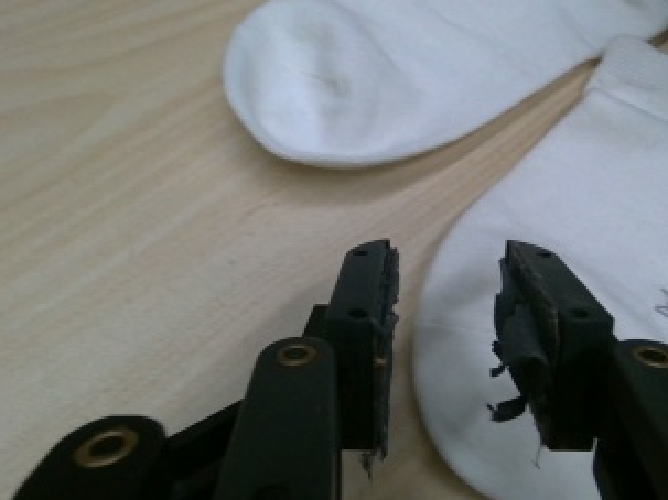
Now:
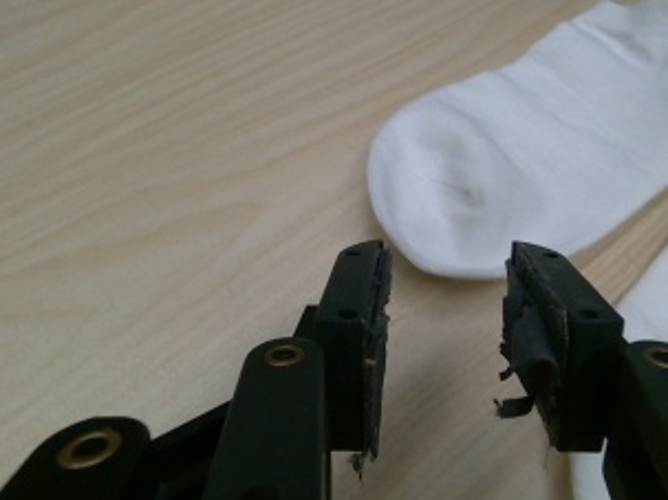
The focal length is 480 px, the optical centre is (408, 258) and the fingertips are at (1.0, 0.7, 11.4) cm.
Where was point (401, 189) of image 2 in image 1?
[267, 80]
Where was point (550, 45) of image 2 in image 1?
out of view
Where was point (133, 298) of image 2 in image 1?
out of view
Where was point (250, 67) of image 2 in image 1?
out of view
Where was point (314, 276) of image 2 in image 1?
[170, 168]
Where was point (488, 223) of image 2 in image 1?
[354, 113]
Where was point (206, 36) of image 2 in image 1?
out of view
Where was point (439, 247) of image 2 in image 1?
[303, 136]
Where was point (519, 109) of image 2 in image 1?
[401, 5]
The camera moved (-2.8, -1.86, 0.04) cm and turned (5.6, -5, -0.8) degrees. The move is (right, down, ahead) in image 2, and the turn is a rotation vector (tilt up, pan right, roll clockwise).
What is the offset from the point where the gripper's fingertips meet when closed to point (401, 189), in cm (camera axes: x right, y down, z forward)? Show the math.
Same point in image 1: (267, 80)
Lens distortion: small
Corrected for the turn = (267, 80) rotated by (-5.6, 5, 0.8) degrees = (317, 133)
Parallax in x = 317 - 401 = -84 px
Pixels from centre = 317 - 408 = -91 px
Depth = (focal length × move right - pixels from centre × move ahead) / parallax = (480 × (-2.8) - (-91) × 0.04) / (-84) = (-1344 - (-3.64)) / (-84) = -1340.36 / (-84) = 16.0 cm
Right of the camera = (x - centre x) × depth / focal length = (401 - 408) × 16.0 / 480 = -0.2 cm
Down from the camera = (y - centre y) × depth / focal length = (189 - 258) × 16.0 / 480 = -2.3 cm
Offset = (right, down, depth) - fingertips = (-0.2, -2.3, 16.0) - (1.0, 0.7, 11.4) = (-1.2, -3.0, 4.6) cm
Between the fingers? no
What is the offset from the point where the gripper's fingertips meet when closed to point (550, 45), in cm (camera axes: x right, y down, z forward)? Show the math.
Same point in image 1: out of view, so can't triangulate
Depth ≈ 20.3 cm
Right of the camera = (x - centre x) × depth / focal length = (550 - 408) × 20.3 / 480 = 6.0 cm
Down from the camera = (y - centre y) × depth / focal length = (45 - 258) × 20.3 / 480 = -9.0 cm
Offset = (right, down, depth) - fingertips = (6.0, -9.0, 20.3) - (1.0, 0.7, 11.4) = (5.0, -9.7, 8.9) cm
Between the fingers? no
